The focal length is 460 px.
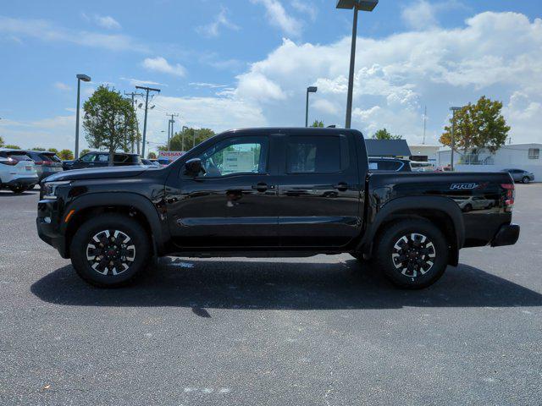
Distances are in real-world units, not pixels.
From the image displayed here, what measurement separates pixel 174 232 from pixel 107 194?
0.84m

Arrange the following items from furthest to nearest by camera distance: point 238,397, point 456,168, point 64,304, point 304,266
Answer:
point 456,168
point 304,266
point 64,304
point 238,397

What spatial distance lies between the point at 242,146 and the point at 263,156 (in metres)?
0.27

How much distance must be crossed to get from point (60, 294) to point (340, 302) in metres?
2.98

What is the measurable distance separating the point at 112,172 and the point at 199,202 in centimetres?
108

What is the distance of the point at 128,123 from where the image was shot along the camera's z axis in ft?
147

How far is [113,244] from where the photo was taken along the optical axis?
16.9ft

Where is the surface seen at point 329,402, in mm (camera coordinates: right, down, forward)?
(359, 1217, 2820)

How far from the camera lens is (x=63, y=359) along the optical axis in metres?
3.36

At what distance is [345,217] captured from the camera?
528 cm

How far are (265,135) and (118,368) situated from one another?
3.07 m

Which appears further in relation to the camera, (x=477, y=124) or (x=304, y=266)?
(x=477, y=124)

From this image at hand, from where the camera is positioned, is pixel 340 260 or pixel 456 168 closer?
pixel 340 260

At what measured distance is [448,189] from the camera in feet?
17.4

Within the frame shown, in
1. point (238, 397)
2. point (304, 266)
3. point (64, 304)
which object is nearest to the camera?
point (238, 397)

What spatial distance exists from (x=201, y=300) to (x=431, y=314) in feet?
7.69

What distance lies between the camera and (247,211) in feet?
17.0

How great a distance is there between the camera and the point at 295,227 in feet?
17.2

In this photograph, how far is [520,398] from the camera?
290cm

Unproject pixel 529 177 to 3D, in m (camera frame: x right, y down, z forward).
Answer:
(24.62, -2.46, 44.00)

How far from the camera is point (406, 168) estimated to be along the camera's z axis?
12727 millimetres

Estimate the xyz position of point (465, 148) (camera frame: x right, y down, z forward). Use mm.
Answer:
(24210, -6804, 57594)

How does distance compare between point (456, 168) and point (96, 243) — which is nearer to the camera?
point (96, 243)
